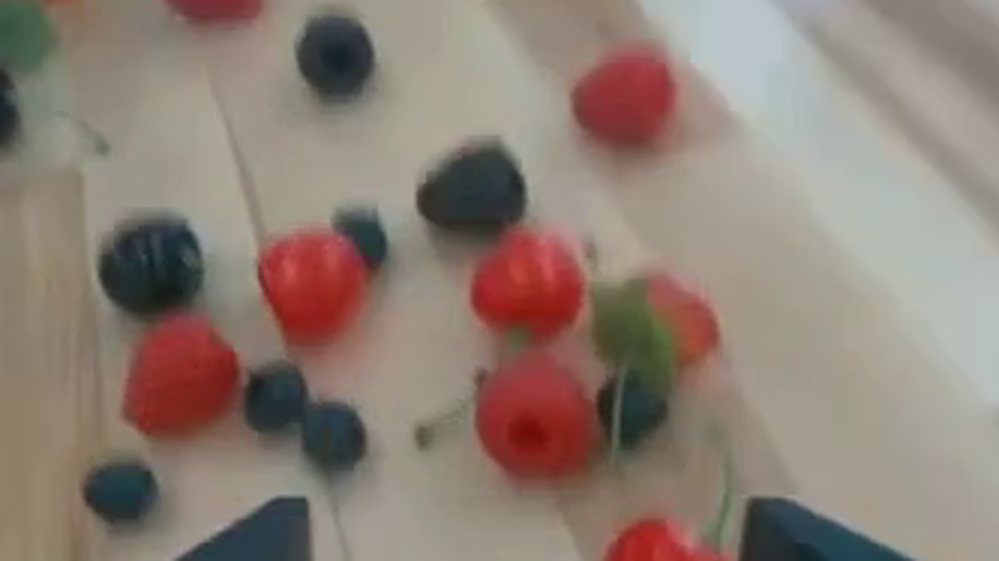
Starting a slow upward pan at the bottom of the picture, which would a viewer see before the other: the small red berry at column 187, row 373 or the red cherry at column 313, row 274?
Answer:
The small red berry.
If the small red berry at column 187, row 373 swapped spots with whatever lies at the centre of the frame, would the centre item head left or right?
Answer:
Left.
